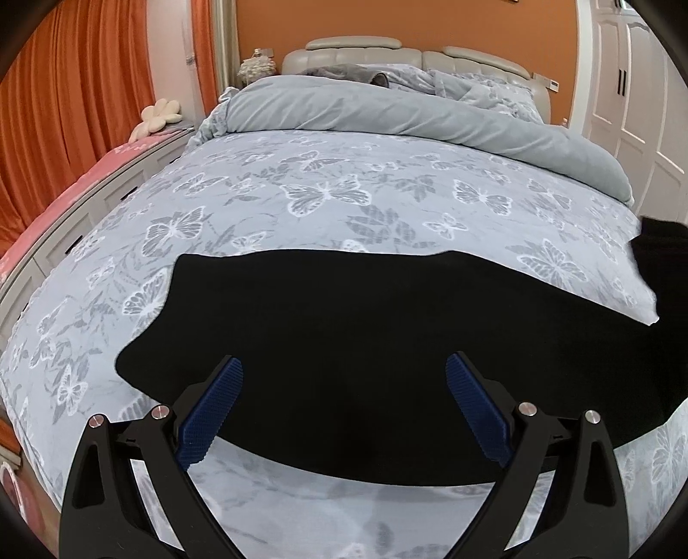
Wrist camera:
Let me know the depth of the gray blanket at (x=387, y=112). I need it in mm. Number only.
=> 733
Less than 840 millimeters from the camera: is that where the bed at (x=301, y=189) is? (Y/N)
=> Y.
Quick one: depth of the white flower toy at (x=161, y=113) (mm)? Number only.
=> 1423
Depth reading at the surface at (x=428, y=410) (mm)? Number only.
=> 175
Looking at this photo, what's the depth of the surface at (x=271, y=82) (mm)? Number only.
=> 864
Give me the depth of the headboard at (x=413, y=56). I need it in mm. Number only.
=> 1197
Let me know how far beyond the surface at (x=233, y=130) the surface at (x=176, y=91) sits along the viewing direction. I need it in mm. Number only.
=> 499
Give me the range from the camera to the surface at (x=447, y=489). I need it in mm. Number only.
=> 136
